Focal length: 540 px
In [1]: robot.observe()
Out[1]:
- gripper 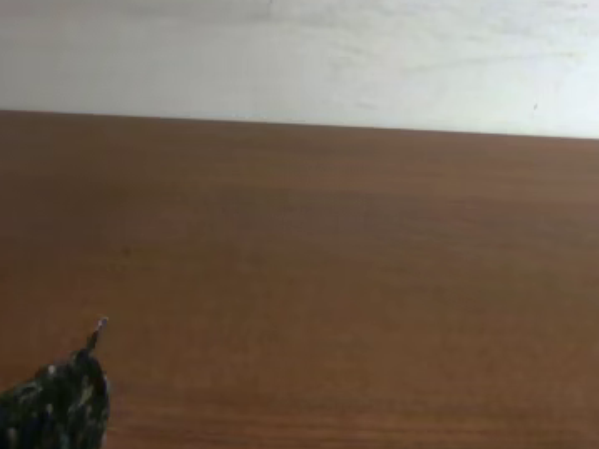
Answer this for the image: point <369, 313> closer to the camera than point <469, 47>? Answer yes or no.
Yes.

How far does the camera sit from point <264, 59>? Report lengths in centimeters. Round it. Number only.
60

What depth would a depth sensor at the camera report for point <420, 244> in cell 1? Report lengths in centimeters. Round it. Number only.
42

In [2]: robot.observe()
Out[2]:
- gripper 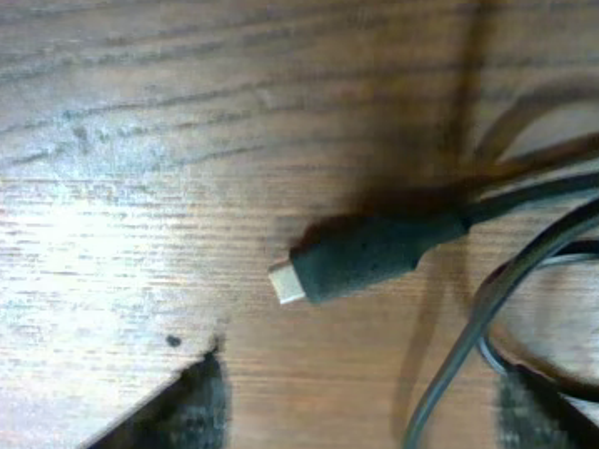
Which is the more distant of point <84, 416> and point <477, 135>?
point <84, 416>

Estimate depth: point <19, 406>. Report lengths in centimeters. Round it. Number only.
18

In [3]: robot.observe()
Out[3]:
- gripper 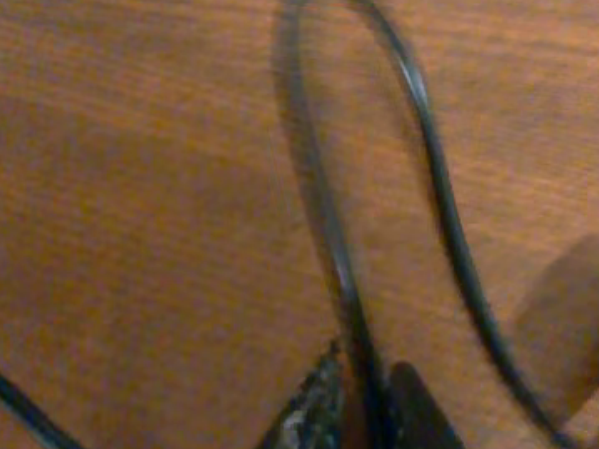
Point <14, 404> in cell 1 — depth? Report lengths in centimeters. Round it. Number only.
8

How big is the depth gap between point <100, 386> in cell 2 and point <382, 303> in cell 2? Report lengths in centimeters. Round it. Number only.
4

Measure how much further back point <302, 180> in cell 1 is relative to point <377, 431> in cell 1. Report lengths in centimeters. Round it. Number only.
23

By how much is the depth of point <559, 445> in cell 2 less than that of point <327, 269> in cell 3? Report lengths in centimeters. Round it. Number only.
4

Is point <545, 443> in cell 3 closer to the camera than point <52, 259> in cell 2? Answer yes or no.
Yes.

